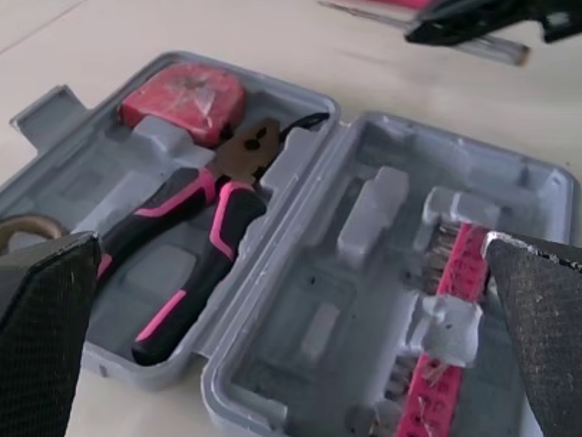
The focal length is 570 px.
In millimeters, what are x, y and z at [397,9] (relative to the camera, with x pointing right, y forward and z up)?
(85, 458, 169)

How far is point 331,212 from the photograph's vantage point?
0.888 ft

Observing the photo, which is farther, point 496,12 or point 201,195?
point 496,12

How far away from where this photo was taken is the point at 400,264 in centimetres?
26.0

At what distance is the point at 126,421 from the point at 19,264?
144mm

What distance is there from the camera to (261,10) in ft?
1.424

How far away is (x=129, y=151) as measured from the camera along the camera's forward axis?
0.296m

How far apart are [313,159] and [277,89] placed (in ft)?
0.207

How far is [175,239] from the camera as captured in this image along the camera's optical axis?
0.856ft

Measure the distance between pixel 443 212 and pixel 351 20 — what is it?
0.222 meters

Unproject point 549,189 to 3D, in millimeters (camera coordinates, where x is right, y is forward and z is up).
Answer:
(132, 300, 15)

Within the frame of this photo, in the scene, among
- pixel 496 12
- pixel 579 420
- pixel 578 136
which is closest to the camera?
pixel 579 420

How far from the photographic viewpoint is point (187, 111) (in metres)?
0.306

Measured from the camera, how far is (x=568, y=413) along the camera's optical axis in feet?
0.263

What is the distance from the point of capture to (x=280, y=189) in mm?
277

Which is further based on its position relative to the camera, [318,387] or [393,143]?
[393,143]

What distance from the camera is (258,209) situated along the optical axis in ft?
0.869

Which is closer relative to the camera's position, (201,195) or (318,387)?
(318,387)

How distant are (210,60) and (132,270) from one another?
0.154m

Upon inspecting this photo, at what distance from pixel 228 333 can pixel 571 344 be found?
149 mm

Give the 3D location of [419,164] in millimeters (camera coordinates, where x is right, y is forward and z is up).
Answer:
(68, 307, 29)

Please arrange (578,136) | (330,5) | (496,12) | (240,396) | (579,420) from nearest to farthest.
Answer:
(579,420), (240,396), (496,12), (578,136), (330,5)

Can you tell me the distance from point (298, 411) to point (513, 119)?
245 millimetres
